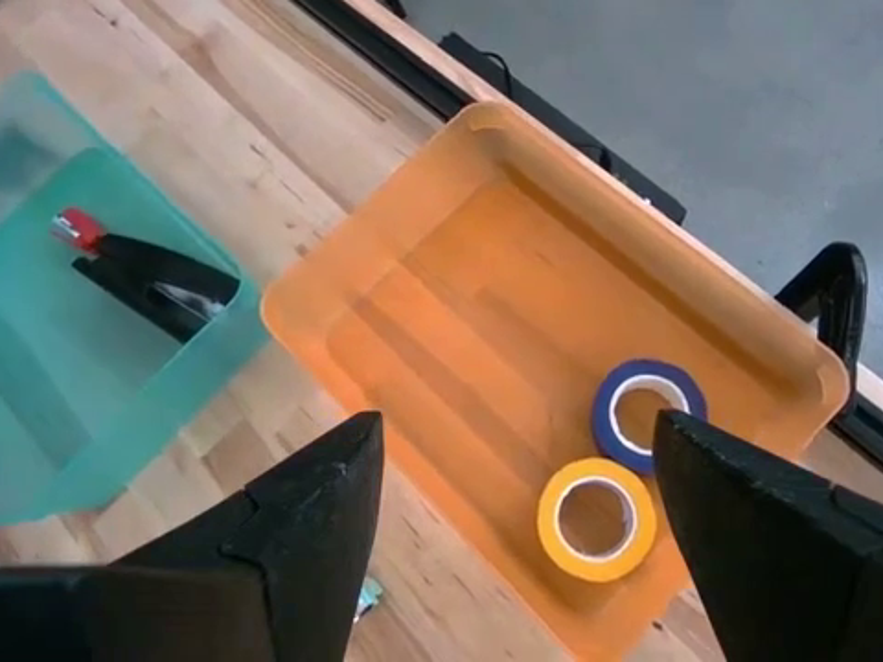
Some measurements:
(1) The orange tray near 503,278 remains still. In the picture, must the yellow tape roll near 589,471 travel down or up to get to it?
Solution: Up
(2) Which way — right or left — should the gripper move to line up with the blue tape roll near 641,374?
Solution: Right
(3) Across the image, toward the blue tape roll near 641,374, which way does the orange tray near 503,278 need to go? Left or right?
Solution: Right
(4) Keeping the camera still, which direction would the yellow tape roll near 589,471 have to move to be centred left-to-right in the image? Answer left or right.
Solution: Left
